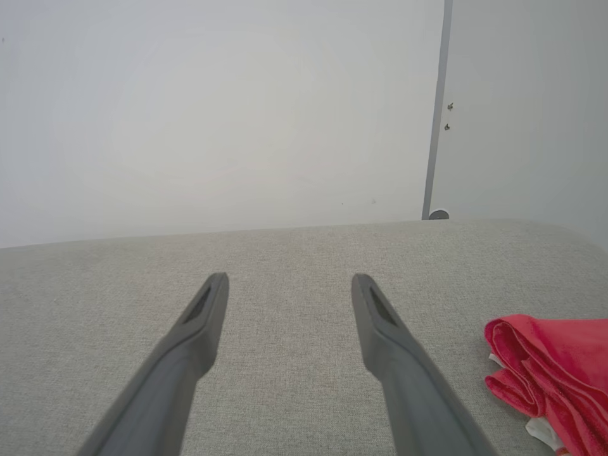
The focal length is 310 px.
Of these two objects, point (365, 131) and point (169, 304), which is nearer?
point (169, 304)

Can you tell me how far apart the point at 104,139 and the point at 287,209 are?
1.277 feet

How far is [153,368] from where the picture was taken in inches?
2.75

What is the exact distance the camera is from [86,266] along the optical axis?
0.43m

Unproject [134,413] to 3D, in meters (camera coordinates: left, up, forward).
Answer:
(0.033, -0.037, 0.060)

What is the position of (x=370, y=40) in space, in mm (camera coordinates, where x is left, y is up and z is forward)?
(-110, 310, 520)

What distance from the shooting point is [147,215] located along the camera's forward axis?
0.68m

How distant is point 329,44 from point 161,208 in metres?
0.47

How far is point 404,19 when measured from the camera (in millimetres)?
505

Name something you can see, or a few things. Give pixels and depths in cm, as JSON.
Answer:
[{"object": "red shirt", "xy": [597, 373], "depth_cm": 19.2}]

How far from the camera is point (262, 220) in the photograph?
2.267ft

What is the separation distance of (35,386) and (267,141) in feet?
1.62

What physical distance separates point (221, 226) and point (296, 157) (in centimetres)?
22.8

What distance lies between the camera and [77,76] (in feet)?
1.76

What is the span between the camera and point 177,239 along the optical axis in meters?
0.48

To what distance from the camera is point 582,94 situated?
56.4 centimetres

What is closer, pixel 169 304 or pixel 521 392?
pixel 521 392

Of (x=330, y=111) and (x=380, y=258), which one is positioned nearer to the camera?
(x=380, y=258)
